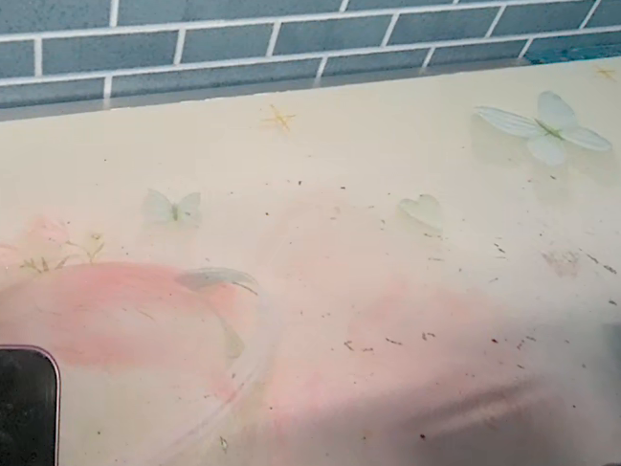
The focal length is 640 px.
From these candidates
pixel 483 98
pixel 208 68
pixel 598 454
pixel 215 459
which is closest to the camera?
pixel 215 459

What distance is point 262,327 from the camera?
422 mm

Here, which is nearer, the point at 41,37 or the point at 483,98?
the point at 41,37

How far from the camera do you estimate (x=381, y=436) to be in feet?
1.312

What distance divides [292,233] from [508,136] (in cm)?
25.1

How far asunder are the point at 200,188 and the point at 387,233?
0.142m

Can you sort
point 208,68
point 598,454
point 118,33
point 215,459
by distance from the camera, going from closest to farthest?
point 215,459, point 598,454, point 118,33, point 208,68

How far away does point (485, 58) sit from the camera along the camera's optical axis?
2.463 feet

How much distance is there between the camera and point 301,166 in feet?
1.746

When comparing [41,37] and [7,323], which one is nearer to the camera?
[7,323]

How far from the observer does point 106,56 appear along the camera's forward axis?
1.701 ft

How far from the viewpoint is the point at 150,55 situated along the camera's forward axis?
1.766ft

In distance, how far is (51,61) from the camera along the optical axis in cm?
49.4

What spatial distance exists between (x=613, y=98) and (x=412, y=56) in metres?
0.195

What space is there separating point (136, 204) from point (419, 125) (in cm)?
27.6

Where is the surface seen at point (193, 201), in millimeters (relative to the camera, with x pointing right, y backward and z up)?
(-89, -473, 21)

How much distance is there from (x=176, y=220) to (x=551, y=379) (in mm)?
258

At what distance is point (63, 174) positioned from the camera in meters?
0.451

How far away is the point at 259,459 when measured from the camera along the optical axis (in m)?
0.366

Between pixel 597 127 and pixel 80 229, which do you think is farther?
pixel 597 127

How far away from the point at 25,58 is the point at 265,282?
259 millimetres

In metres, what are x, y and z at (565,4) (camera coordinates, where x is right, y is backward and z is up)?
(0.250, -0.742, 0.222)

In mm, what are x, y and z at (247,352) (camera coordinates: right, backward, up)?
(-43, -407, -69)
